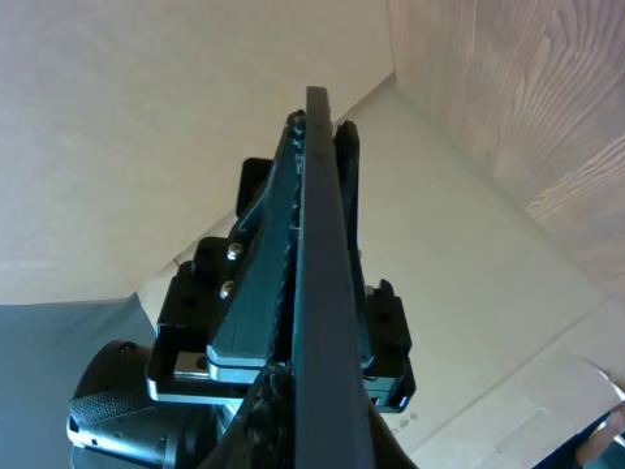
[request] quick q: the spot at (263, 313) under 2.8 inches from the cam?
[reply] No.
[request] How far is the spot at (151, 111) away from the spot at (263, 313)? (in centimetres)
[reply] 47.4 centimetres.
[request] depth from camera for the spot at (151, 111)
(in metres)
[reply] 0.532 metres.
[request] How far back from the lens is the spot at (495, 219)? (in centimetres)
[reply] 85.1 centimetres.
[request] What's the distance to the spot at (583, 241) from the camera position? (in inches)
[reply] 27.2 inches.
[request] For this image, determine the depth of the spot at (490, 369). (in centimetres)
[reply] 82.0 centimetres.
